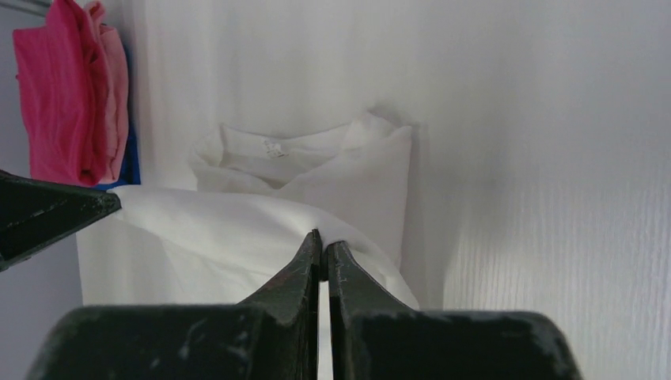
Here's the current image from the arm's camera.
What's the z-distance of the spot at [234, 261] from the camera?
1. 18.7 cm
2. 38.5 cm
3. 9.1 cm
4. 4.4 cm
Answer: 1. 18.7 cm
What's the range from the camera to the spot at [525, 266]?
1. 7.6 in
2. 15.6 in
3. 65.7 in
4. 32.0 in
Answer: 1. 7.6 in
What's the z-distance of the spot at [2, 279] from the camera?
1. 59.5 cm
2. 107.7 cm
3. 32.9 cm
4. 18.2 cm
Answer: 1. 59.5 cm
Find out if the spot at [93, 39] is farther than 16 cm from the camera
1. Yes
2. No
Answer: 1. Yes
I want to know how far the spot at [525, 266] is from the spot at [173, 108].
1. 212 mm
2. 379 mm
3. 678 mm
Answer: 2. 379 mm
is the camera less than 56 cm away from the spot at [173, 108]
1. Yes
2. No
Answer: 1. Yes
